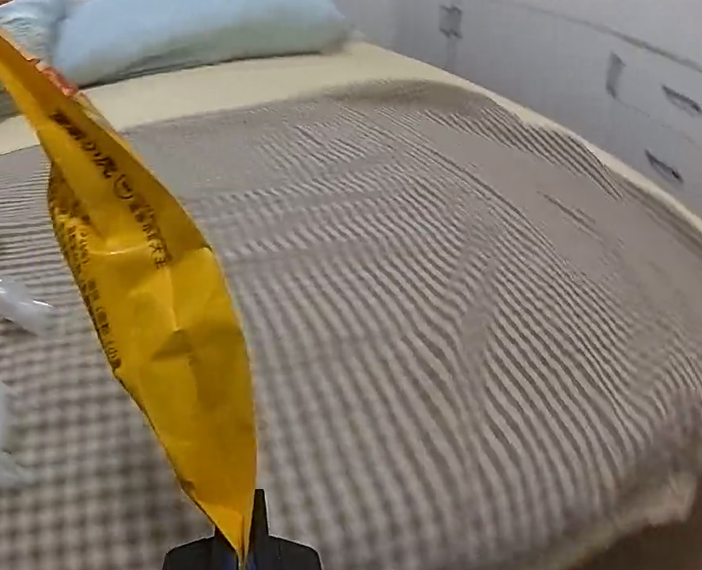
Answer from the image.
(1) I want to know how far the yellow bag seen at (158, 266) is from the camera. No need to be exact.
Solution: 99 millimetres from the camera.
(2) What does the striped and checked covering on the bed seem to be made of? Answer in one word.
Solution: Fabric
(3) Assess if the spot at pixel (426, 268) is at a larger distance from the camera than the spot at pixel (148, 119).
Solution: No
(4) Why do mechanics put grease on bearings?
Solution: Grease reduces friction and wear between the moving parts.
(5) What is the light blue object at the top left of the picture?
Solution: It is a pillow lying on the bed.
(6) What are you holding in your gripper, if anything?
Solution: A yellow plastic packet
